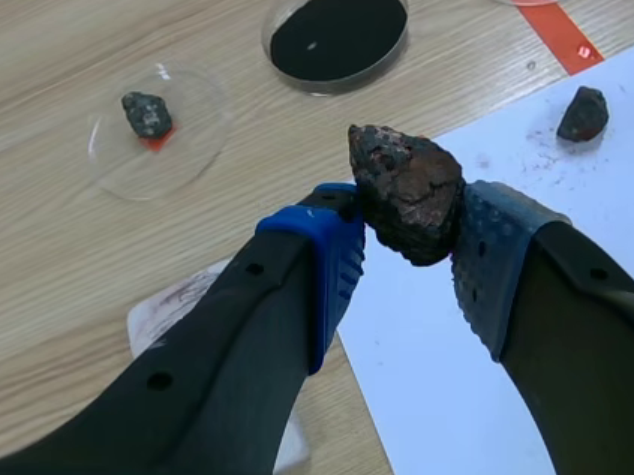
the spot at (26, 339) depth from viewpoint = 32.5 centimeters
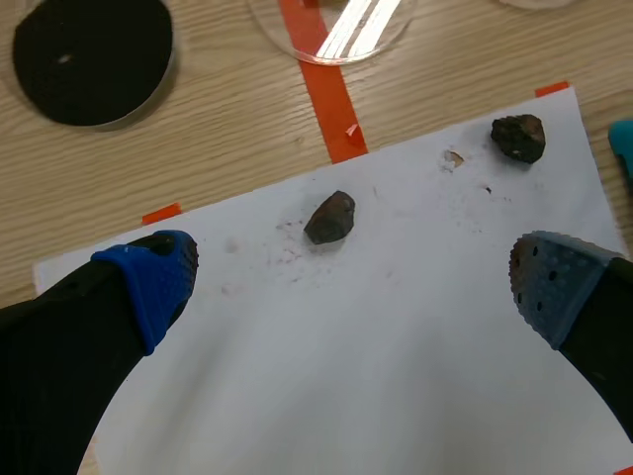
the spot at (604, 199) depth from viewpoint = 20.7 centimeters
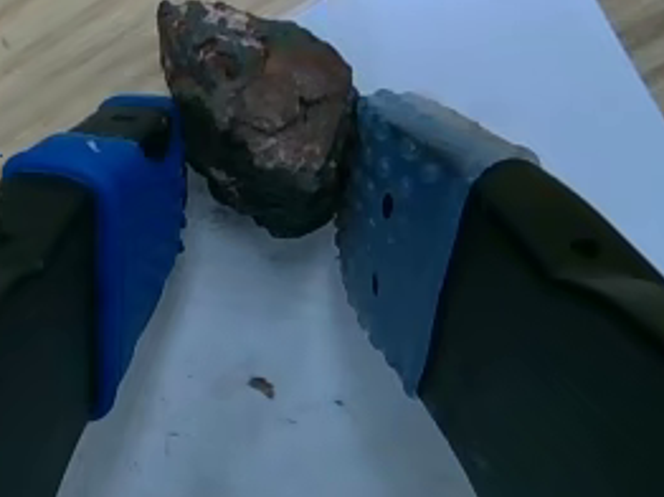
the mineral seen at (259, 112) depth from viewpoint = 12.6 centimeters
